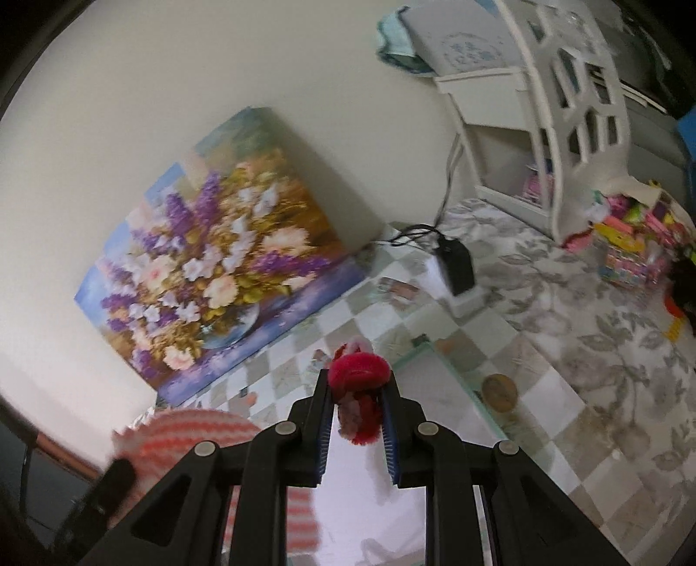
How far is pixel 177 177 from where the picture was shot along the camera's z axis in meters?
0.36

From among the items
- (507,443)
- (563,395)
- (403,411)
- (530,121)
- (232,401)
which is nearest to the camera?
(507,443)

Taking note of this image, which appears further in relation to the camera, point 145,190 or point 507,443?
point 145,190

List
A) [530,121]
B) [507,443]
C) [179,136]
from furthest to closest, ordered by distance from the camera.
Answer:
[179,136] > [530,121] > [507,443]

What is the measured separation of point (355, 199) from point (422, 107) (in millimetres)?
254

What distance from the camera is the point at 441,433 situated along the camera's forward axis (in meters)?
0.07

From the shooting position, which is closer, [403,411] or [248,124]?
[403,411]

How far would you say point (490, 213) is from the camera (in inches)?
18.38

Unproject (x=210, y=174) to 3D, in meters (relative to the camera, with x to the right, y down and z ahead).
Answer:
(-0.246, -0.229, 0.375)

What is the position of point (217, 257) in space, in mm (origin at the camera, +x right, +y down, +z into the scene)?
(-247, -90, 439)

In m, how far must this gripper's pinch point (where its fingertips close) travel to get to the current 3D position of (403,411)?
0.04

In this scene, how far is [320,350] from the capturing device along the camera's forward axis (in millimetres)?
445

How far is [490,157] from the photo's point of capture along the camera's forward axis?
1.761ft

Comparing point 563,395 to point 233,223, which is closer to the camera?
point 563,395

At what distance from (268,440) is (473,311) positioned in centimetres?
35.1

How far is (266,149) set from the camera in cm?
38.0

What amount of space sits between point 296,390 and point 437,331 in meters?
0.24

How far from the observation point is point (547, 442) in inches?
7.97

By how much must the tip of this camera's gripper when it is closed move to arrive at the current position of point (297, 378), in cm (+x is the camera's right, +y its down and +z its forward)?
(-9.3, 8.3, 30.0)

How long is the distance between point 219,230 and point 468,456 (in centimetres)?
48.1

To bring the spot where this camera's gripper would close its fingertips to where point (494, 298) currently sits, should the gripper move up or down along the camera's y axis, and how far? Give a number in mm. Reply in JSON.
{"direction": "up", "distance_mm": 50}

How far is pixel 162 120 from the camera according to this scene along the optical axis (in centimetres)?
30.2

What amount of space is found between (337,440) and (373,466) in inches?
2.56

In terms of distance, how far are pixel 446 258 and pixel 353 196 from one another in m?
0.29

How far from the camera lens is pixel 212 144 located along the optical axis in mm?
352

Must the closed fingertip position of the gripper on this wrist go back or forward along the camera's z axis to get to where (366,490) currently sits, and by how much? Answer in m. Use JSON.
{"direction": "forward", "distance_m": 0.134}

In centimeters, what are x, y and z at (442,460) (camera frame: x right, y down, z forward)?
(2.5, 4.2, 6.2)
